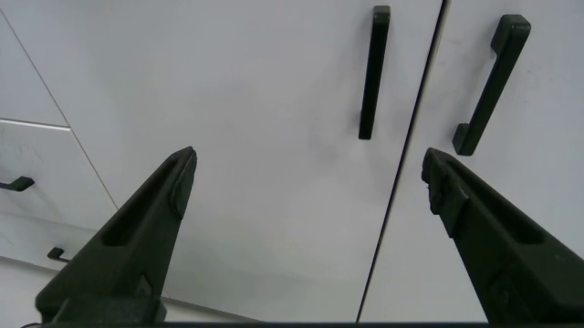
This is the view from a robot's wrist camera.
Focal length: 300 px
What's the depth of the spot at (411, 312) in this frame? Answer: That's 443 mm.
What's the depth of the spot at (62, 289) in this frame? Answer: That's 64 mm.
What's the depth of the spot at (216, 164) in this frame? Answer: That's 339 mm.
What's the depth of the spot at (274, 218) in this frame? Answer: That's 374 mm.
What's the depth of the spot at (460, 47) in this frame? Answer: That's 223 mm.
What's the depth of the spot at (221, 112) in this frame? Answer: That's 297 mm.
